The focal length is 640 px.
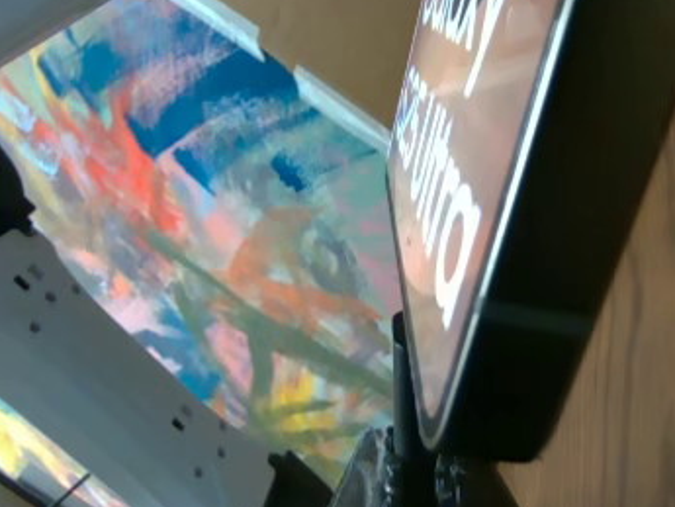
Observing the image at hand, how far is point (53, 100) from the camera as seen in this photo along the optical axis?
1017 mm

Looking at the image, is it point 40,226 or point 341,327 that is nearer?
point 341,327

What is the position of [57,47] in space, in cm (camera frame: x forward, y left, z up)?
(95.8, 40.4, 30.0)

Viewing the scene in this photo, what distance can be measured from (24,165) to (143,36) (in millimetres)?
377

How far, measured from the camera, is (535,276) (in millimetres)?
59

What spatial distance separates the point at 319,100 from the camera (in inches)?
33.58

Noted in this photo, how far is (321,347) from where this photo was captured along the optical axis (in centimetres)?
117.2

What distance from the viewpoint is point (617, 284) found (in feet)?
1.58

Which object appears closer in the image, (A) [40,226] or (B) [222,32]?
(B) [222,32]

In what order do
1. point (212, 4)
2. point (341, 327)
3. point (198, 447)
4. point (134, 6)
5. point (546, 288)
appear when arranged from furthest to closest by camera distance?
point (341, 327)
point (134, 6)
point (212, 4)
point (198, 447)
point (546, 288)

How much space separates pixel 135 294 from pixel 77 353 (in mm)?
944

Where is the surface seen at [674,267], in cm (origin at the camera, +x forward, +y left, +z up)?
(42.5, -23.7, -1.0)

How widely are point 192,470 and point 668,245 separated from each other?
35.9cm

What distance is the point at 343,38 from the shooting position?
78.3cm

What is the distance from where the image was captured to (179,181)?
1.04 meters

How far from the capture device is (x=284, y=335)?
1.19m

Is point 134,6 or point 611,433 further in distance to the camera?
point 134,6

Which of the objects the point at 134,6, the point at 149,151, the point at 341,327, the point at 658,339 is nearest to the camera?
the point at 658,339

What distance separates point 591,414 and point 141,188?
0.85 metres

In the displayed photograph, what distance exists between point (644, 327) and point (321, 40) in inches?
21.47

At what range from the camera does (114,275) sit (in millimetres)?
1230

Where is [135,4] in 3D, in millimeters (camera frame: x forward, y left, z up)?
(875, 268, 335)

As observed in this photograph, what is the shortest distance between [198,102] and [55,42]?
0.23 metres
